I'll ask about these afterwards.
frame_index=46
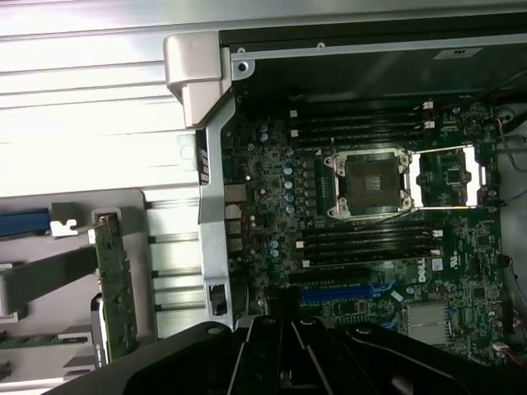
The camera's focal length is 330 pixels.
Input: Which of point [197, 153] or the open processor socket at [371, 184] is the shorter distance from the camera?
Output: Point [197, 153]
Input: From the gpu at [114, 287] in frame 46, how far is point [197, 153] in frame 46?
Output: Roughly 0.178 m
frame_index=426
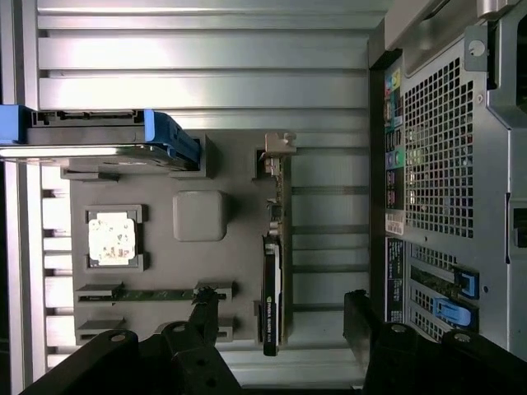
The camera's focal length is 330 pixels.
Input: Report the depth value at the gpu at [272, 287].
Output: Roughly 0.248 m
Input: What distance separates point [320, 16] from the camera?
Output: Roughly 0.322 m
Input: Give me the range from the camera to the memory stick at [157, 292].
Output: Roughly 0.314 m
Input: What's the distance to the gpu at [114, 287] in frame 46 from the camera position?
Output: Roughly 0.310 m
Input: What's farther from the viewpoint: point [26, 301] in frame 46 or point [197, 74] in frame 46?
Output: Point [26, 301] in frame 46
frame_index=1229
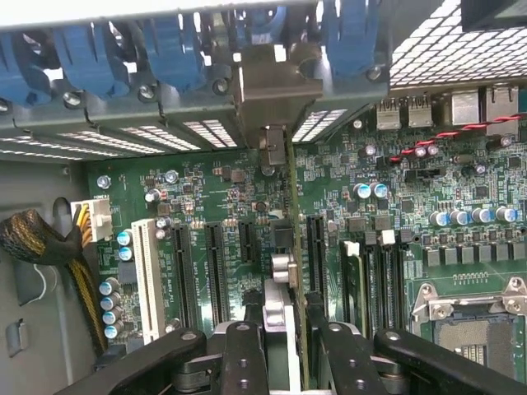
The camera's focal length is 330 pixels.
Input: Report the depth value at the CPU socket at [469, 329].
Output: Roughly 0.200 m
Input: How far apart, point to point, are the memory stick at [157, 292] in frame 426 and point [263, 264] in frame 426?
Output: Roughly 0.127 m
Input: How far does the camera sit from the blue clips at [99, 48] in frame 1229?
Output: Roughly 0.072 m
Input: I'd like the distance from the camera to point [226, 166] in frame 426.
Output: Roughly 0.322 m
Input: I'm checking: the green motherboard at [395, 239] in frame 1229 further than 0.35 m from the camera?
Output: No
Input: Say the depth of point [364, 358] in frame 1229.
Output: Roughly 0.087 m
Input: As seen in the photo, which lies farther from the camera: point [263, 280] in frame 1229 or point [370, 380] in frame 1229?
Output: Point [263, 280] in frame 1229
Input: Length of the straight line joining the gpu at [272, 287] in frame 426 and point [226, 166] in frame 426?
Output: Roughly 0.132 m
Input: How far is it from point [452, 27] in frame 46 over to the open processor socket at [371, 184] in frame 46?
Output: Roughly 0.168 m
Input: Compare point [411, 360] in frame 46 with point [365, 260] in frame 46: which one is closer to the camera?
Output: Point [411, 360] in frame 46
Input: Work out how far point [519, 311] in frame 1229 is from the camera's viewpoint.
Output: Roughly 0.198 m
